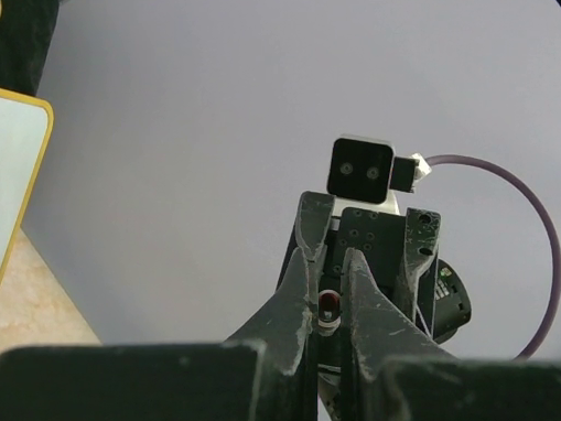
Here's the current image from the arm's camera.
Give me the depth of the point at (180,322).
(A) 1300 mm
(B) 524 mm
(C) 826 mm
(D) 2048 mm
(C)
Give me the depth of the point at (244,30).
(A) 3086 mm
(B) 1579 mm
(C) 808 mm
(D) 6030 mm
(C)
Give me the depth of the point at (432,202).
(A) 1620 mm
(B) 788 mm
(B)
Give me the depth of the point at (429,180).
(A) 414 mm
(B) 790 mm
(B)
